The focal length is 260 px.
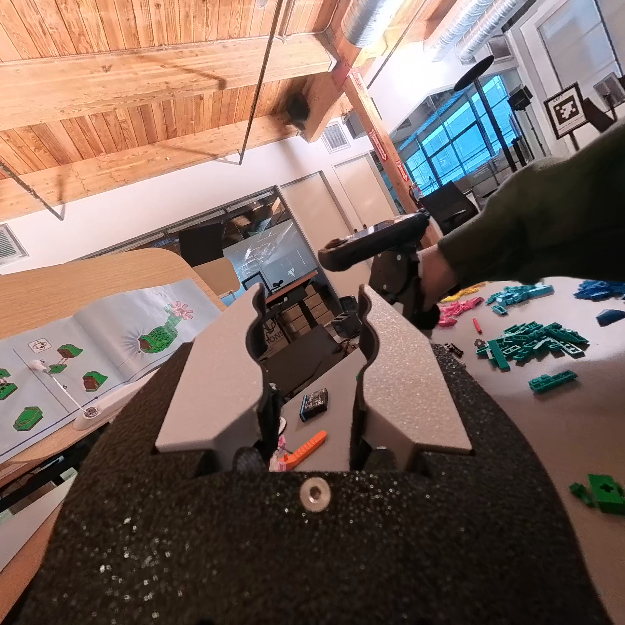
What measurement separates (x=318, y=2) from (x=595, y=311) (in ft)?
14.357

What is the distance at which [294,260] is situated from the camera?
4.389m

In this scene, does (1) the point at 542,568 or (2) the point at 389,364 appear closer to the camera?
(1) the point at 542,568

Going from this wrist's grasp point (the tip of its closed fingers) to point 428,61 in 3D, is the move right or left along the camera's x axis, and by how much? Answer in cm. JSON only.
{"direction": "right", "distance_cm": 182.5}

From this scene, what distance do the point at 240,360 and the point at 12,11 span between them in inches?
133.82

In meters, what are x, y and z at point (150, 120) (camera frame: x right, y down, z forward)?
(-1.971, -2.340, 3.198)

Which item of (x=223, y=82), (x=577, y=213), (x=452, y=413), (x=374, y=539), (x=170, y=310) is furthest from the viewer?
(x=223, y=82)

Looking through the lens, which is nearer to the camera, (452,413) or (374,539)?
(374,539)

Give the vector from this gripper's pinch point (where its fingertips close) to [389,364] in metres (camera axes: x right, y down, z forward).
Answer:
(0.025, 0.032, -0.068)

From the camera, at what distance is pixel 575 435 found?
17.5 cm

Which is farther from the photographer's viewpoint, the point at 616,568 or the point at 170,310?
the point at 170,310

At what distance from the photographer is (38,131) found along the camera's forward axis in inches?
103.12

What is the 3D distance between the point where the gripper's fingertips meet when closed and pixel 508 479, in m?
0.117

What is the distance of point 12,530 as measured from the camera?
36.6cm

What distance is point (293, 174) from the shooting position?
448.3 centimetres

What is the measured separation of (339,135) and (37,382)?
5780 millimetres

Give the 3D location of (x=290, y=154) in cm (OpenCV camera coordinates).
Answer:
(-37.6, -271.2, 449.0)

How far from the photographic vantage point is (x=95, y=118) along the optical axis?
2807mm

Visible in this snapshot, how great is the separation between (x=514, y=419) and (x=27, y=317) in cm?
53.7

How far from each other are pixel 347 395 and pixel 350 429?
3.15 inches

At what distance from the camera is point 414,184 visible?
145.39 inches

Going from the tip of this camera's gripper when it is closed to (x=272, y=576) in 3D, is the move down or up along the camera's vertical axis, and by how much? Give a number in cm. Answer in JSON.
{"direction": "down", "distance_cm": 5.6}

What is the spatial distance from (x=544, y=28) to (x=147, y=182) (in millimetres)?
7681

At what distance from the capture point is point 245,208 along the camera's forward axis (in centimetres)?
414.6

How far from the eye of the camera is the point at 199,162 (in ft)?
12.518

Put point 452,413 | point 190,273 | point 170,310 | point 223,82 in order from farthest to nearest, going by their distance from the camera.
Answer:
point 223,82
point 190,273
point 170,310
point 452,413

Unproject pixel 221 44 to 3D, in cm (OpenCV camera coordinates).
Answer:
(-95.6, -281.4, 275.6)
